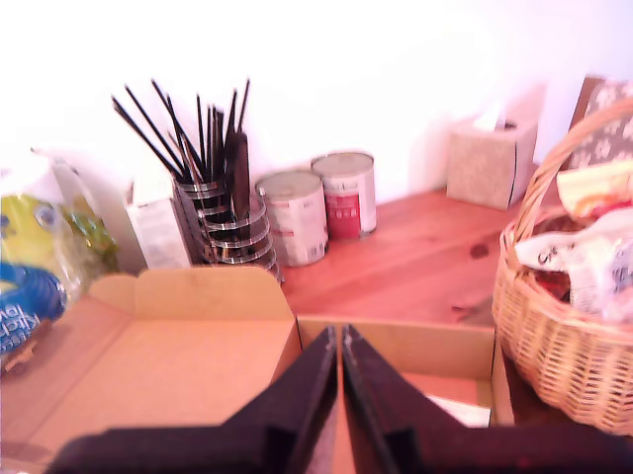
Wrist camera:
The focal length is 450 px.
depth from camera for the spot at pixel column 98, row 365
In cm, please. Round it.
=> about 44 centimeters
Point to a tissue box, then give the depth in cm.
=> column 490, row 159, 73 centimeters
